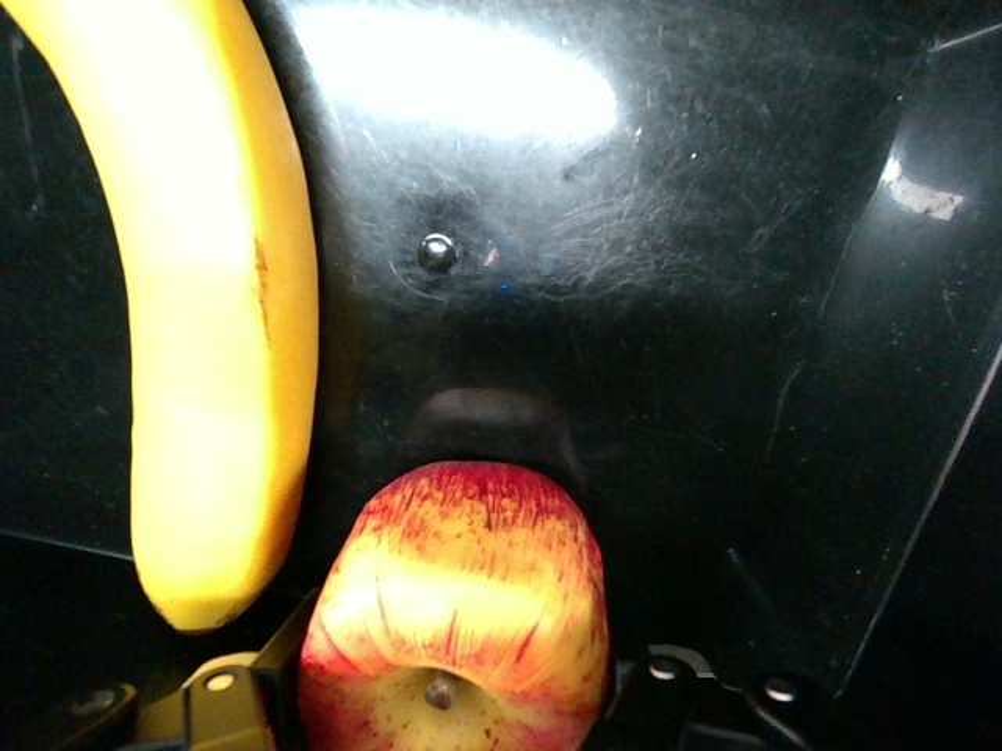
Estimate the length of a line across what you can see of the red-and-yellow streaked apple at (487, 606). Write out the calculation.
Real size ~ 5.7 cm
Opposite edges: (315, 606), (606, 606)
Size in pixels = 606 - 315 = 291 px
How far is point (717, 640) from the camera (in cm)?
18.4
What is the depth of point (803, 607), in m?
0.180
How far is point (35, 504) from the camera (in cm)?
17.8
